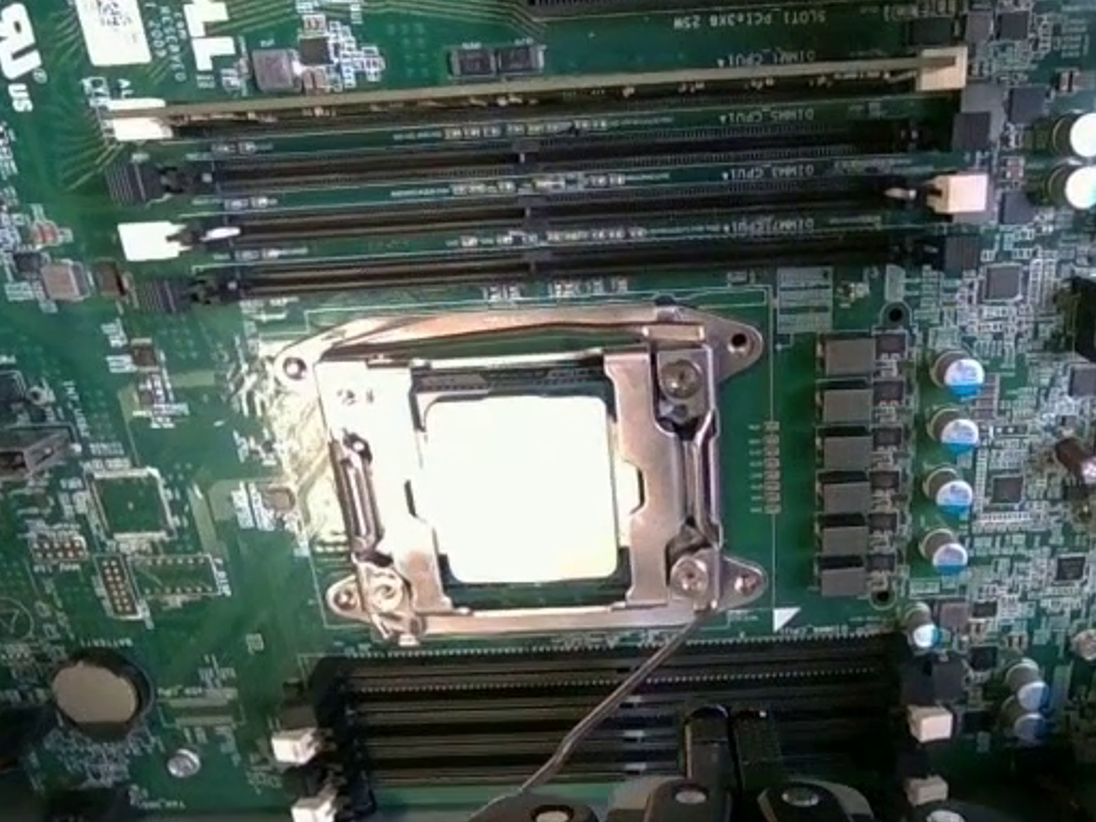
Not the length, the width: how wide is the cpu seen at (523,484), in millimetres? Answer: 43 mm
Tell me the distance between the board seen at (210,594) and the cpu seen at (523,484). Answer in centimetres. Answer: 8.4 cm
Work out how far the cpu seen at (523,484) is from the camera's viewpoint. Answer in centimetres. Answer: Its depth is about 17.9 cm.
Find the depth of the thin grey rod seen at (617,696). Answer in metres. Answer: 0.201 m from the camera.
